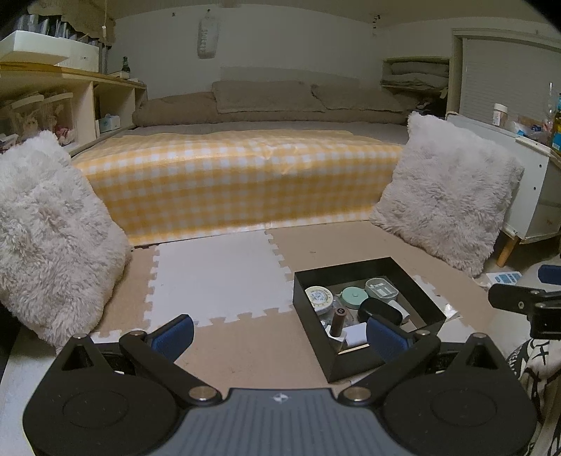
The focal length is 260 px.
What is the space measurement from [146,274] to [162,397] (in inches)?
21.43

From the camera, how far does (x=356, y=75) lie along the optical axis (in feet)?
5.934

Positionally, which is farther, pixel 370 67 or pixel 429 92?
pixel 370 67

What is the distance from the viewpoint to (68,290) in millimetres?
329

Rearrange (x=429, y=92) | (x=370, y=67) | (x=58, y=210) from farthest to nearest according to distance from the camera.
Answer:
(x=370, y=67) → (x=429, y=92) → (x=58, y=210)

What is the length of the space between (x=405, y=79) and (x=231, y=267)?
2081 mm

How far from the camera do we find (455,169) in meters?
0.517

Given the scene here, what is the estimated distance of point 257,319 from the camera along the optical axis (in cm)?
43.7

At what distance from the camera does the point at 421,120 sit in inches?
23.82

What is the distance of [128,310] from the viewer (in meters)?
0.433

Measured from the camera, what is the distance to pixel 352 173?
0.655 meters

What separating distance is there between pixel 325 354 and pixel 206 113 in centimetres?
155.7

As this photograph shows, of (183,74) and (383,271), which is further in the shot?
(183,74)

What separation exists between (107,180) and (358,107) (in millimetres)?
1782

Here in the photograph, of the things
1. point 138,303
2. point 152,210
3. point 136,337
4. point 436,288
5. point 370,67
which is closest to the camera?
point 136,337

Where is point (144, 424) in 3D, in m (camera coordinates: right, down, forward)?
(-0.030, 0.038, 0.044)

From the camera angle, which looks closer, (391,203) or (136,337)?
(136,337)

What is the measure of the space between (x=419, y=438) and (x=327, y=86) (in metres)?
2.271

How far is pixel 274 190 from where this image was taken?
0.630 metres

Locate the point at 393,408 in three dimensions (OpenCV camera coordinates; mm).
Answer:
(28, 37, 52)

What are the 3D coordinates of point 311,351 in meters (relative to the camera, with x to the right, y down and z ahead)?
(0.049, 0.147, 0.384)

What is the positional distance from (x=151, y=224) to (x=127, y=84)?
1.133m

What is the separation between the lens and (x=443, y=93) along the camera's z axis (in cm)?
129.3
